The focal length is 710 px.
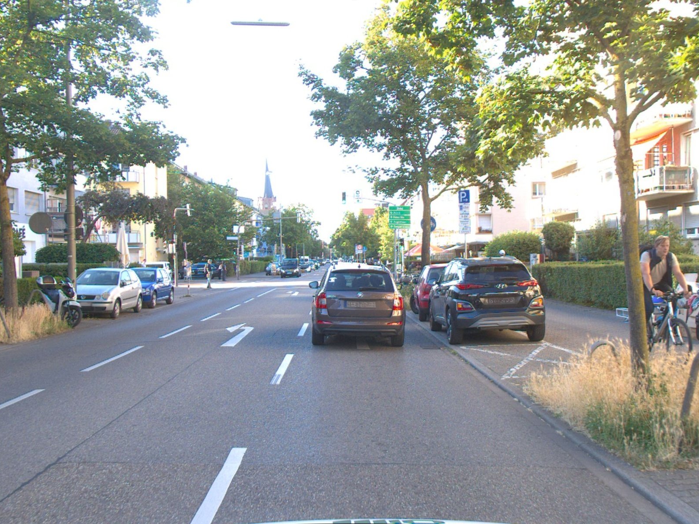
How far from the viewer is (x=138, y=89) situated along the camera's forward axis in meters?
17.3

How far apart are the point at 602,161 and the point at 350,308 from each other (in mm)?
29178

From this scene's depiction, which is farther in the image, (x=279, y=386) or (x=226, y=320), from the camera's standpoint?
(x=226, y=320)

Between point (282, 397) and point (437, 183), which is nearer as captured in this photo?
point (282, 397)

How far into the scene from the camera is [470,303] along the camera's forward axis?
13.1 m

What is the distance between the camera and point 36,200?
144 feet

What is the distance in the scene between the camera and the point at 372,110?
23.2 m

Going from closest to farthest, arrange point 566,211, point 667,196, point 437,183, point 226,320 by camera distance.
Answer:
point 226,320, point 437,183, point 667,196, point 566,211

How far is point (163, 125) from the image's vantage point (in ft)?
56.5

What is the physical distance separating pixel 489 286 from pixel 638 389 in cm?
692

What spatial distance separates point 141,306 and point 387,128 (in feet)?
33.5

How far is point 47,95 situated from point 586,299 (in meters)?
15.6

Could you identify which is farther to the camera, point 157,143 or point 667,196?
point 667,196

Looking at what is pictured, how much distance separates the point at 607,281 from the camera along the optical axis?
60.4ft

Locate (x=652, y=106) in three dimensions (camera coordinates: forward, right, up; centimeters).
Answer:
(689, 296, 145)

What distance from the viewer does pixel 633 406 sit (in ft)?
19.7

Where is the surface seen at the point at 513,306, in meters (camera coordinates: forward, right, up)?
(12.98, 3.03, -0.78)

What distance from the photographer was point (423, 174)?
22.6 m

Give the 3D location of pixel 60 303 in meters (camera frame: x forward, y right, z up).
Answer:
(18.45, -7.56, -1.03)

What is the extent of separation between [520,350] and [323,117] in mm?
14272

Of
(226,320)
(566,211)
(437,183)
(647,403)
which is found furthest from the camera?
(566,211)

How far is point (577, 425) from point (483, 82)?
12.9ft

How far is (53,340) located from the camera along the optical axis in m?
15.6
